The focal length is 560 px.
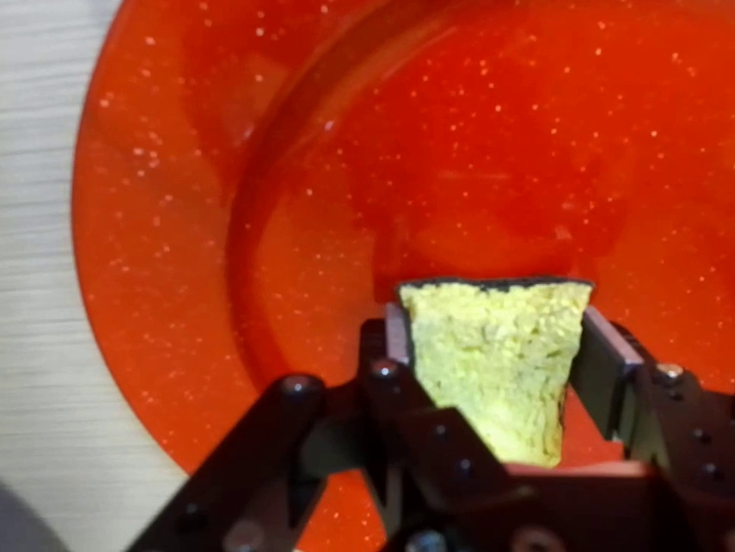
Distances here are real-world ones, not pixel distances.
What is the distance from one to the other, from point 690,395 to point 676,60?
2.94 inches

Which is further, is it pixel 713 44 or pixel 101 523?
pixel 101 523

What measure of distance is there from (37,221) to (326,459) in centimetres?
11.3

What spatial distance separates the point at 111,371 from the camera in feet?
0.532

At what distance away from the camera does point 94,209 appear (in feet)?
0.441

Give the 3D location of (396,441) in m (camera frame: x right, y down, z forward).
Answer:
(0.005, 0.030, 0.101)

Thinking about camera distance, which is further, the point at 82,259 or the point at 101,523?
the point at 101,523

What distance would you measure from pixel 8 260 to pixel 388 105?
126 millimetres

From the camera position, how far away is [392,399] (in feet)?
0.377

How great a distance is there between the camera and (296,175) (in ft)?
0.482

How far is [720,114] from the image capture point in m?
0.132

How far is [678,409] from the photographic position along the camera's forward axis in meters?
0.107

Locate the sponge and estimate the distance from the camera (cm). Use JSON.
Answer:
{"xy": [490, 361], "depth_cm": 15.4}

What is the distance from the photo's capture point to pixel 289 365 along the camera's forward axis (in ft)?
0.589

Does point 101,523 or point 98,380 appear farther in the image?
point 101,523

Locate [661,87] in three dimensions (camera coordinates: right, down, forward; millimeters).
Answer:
(69, -44, 130)

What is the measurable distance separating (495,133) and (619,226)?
0.144 feet

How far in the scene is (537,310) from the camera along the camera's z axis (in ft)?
0.493
